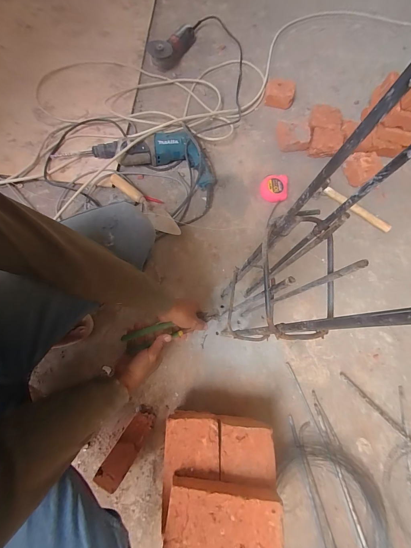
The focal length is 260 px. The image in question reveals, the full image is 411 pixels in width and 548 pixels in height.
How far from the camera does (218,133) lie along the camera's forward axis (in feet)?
2.883

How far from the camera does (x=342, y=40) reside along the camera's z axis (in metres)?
1.040

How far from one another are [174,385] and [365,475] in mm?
487

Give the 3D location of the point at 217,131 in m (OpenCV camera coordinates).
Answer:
(0.041, -0.501, 0.877)

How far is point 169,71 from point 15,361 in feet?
3.416

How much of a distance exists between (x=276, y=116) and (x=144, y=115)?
47.8cm

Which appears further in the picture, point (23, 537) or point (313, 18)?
point (313, 18)

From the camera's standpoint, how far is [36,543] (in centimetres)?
34.9

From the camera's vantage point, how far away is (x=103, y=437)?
643mm

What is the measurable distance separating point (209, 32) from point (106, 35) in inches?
16.04

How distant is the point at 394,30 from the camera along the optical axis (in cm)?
106.7

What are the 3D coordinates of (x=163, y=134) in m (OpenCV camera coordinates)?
(-0.136, -0.446, 0.786)

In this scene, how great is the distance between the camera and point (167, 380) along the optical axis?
0.681 m

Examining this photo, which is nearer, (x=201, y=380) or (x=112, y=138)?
(x=201, y=380)

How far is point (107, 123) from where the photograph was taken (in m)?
0.818

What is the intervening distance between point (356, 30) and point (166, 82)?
866 millimetres

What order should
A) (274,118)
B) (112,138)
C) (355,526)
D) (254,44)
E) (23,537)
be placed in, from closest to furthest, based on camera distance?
1. (23,537)
2. (355,526)
3. (112,138)
4. (274,118)
5. (254,44)

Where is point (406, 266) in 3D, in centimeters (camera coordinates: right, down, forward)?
(61.0, -2.5, 81.1)

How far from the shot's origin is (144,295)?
0.458 meters

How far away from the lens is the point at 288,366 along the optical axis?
71.7 cm

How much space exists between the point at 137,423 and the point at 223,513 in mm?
236

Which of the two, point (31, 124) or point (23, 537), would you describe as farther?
point (31, 124)

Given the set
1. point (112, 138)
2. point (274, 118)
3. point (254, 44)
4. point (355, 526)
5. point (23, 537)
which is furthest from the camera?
point (254, 44)
